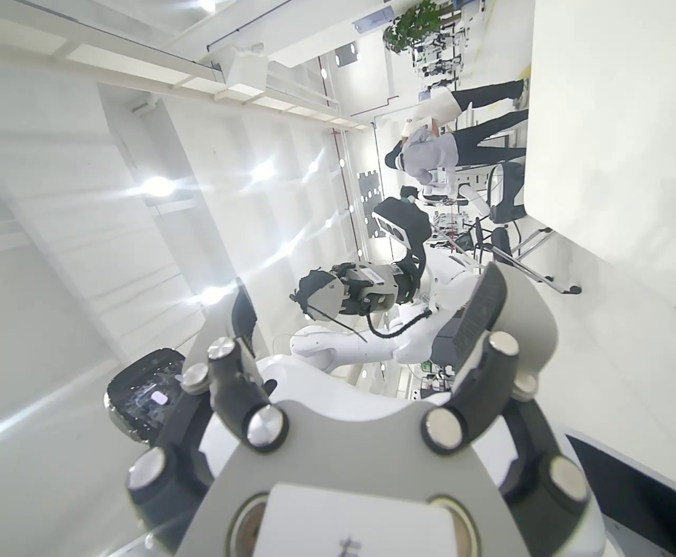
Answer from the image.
[request] The surface at (605, 512) is how far from the surface at (552, 495)? Roughly is fine.
[reply] 0.6 metres
[request] Quick one: depth of the surface at (134, 158)? Roughly is fine.
[reply] 3.7 metres.
[request] How far back from the lens is the surface at (596, 162)? Roughly is fine.
[reply] Its depth is about 0.3 metres.
[request] how far is it the surface at (206, 146) to the surface at (130, 75)
Roughly is fine.
[reply] Best guess: 1.2 metres.
